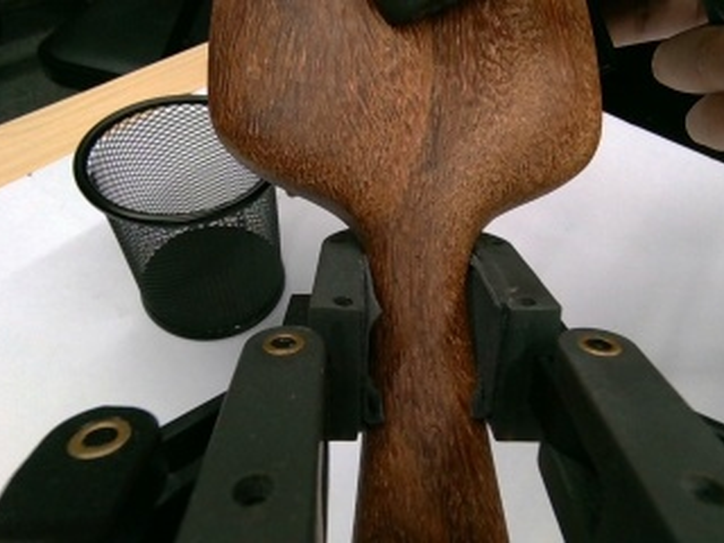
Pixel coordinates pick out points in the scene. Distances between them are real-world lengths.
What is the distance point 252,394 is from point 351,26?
0.074m

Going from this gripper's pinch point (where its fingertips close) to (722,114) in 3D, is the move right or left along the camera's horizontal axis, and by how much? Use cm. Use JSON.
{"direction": "right", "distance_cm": 10.7}

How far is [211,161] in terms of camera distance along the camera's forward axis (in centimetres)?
26.5

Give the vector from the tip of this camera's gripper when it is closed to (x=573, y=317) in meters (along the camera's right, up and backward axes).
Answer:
(0.119, -0.022, -0.190)

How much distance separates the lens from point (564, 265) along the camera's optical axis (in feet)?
1.080

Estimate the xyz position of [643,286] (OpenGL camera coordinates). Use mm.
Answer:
(191, -10, -323)

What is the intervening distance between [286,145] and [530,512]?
0.701ft

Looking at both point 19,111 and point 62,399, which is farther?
point 19,111

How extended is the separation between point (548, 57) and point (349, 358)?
0.074 metres

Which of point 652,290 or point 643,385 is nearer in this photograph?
point 643,385

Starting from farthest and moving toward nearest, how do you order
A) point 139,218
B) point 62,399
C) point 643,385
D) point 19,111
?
point 19,111
point 62,399
point 139,218
point 643,385

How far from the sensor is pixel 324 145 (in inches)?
3.93

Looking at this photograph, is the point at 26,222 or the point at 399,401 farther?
the point at 26,222

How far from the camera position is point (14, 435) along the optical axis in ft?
0.773

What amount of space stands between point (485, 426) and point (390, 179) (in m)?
0.051

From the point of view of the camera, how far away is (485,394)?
86mm

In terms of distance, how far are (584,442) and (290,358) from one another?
0.041 m

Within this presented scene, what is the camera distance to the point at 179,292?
24.5 cm

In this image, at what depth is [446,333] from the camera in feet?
0.302

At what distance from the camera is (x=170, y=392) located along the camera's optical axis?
254 mm

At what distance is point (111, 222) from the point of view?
21.3 cm

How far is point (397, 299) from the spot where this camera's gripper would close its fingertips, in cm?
2.0

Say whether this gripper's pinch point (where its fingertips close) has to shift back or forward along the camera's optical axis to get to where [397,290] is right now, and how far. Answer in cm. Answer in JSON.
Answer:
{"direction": "back", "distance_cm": 1.8}

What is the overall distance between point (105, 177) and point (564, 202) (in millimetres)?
307

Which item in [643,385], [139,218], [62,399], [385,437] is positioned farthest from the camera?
[62,399]

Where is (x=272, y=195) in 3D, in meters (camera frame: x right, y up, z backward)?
(-0.042, 0.036, -0.233)

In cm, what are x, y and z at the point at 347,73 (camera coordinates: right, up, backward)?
(-0.3, 4.0, -9.8)
